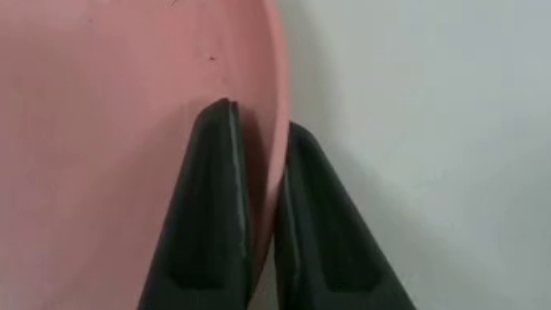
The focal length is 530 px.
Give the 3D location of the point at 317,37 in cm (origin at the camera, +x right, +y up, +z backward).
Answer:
(1.2, 3.4, -15.2)

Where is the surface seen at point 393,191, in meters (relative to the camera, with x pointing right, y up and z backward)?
(0.030, -0.009, -0.141)

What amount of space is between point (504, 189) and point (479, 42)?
4.4 centimetres

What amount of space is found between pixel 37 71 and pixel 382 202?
0.321 ft

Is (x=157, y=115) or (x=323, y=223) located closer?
(x=323, y=223)

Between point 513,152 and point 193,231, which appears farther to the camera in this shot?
point 513,152

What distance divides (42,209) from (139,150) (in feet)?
0.093

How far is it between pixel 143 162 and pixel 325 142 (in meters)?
0.048

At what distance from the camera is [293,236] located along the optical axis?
0.090 m

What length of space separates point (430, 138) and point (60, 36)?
105 millimetres

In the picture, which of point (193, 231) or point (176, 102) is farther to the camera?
point (176, 102)

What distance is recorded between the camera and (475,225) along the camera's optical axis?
14.1 cm

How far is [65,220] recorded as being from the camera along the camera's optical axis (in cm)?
12.7

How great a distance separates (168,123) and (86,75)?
28 mm

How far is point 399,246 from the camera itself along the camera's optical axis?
0.137 meters

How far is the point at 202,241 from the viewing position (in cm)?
8.8

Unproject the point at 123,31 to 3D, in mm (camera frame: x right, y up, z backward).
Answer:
(-41, 34, -140)

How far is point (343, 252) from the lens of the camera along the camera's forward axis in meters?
0.088

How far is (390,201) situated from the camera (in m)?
0.140

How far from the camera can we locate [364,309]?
7.9 cm

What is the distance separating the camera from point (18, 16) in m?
0.141
